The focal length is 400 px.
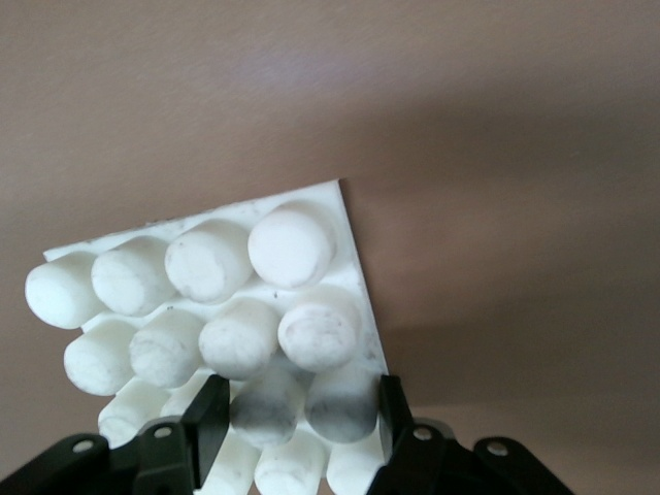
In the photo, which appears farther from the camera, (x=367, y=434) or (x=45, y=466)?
(x=367, y=434)

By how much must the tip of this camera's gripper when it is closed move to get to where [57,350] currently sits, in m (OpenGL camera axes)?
(-0.122, 0.011, -0.027)

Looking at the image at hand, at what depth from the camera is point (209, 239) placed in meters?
0.129

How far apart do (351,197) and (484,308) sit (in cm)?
6.4

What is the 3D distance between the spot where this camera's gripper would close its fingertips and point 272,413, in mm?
22

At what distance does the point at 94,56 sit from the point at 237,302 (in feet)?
0.333

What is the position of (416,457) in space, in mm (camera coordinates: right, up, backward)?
(21, -54, -102)

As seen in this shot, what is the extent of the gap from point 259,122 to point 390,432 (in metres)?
0.110

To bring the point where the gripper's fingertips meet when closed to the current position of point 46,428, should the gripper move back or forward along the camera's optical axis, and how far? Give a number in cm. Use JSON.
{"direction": "forward", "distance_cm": 4.6}

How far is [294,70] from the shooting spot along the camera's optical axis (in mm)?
131

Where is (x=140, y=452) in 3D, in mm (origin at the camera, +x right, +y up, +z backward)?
(-51, -54, -106)

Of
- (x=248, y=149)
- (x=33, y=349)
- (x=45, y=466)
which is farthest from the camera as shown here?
(x=33, y=349)

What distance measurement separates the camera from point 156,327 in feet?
0.488

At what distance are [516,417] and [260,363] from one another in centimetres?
10.4

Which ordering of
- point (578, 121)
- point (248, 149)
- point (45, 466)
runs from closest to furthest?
point (45, 466), point (578, 121), point (248, 149)

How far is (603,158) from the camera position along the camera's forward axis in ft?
0.405

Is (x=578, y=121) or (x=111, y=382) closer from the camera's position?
(x=578, y=121)

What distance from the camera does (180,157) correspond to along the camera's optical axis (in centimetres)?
14.7

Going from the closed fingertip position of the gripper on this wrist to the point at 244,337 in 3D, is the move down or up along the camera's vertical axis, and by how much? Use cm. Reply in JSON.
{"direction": "up", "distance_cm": 2.9}

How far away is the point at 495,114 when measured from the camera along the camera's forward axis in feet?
0.409

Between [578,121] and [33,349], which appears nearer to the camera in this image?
[578,121]

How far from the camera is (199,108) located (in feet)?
0.459

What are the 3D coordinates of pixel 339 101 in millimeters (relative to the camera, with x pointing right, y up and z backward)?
(2, 49, -131)

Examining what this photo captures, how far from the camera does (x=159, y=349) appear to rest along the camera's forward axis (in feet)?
0.480

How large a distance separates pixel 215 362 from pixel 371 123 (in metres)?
0.099

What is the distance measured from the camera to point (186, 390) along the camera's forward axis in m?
0.158
